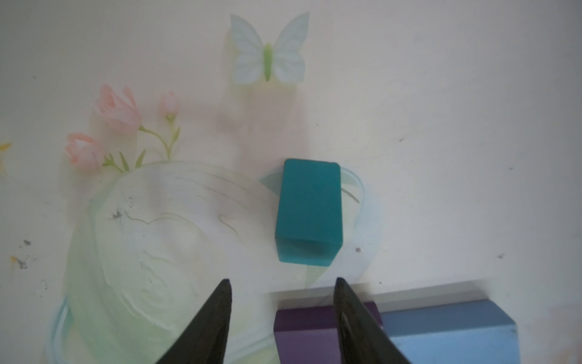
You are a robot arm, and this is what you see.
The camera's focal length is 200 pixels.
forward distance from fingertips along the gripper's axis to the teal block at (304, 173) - 3.6 centimetres.
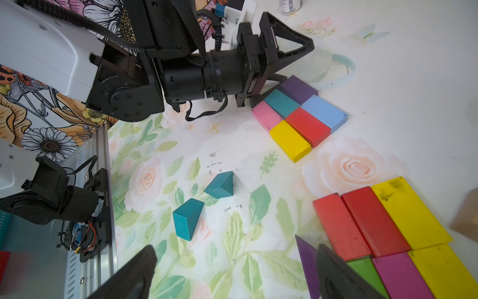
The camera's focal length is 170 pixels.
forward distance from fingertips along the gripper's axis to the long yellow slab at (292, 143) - 16.1 centimetres.
